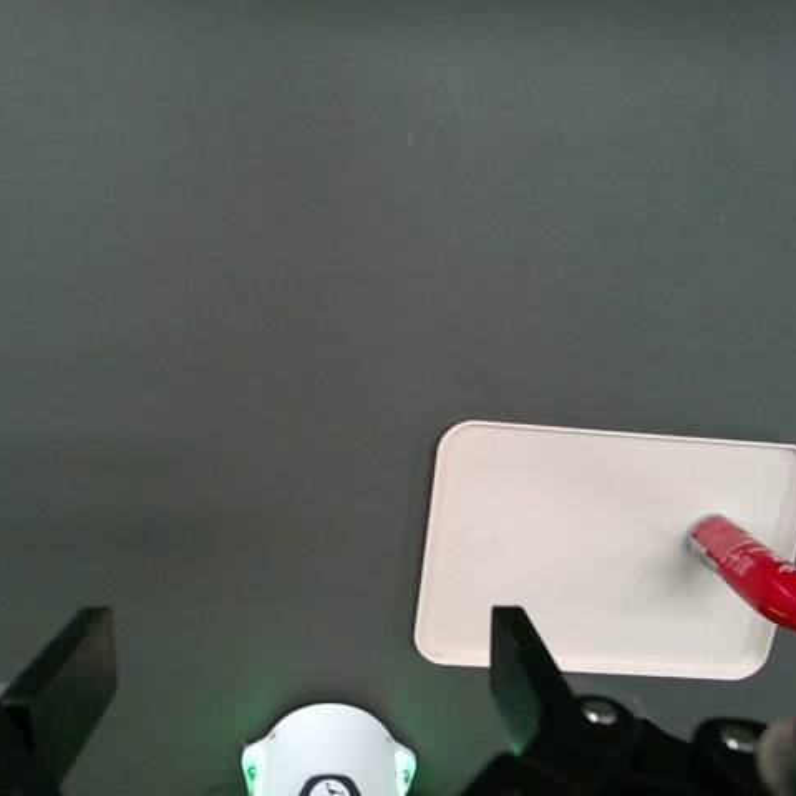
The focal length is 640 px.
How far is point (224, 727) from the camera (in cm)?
68.2
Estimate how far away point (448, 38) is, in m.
0.524
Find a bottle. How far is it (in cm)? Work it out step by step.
Pixel: (766, 584)
Opposite edges: (762, 616), (795, 568)
Size in pixels = sqrt((795 - 762)**2 + (616 - 568)**2) = 58 px
Real size ~ 4.9 cm
Distance = focal length * real size / size in pixels = 640 * 4.9 / 58 = 54.1 cm
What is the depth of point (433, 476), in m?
0.618
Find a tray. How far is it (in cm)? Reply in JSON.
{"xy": [577, 549], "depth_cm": 64.1}
